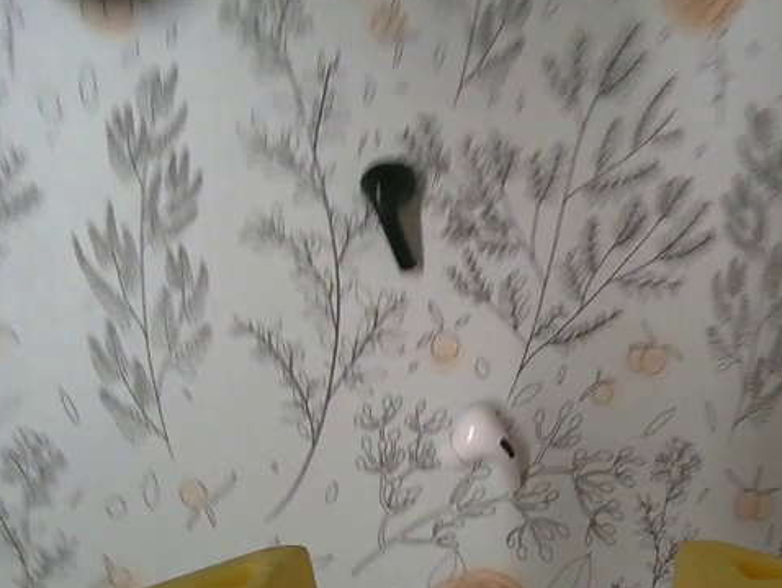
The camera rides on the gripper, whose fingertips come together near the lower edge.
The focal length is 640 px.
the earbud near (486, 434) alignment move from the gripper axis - 0.001 m to the left, 0.046 m down
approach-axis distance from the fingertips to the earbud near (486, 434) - 0.103 m
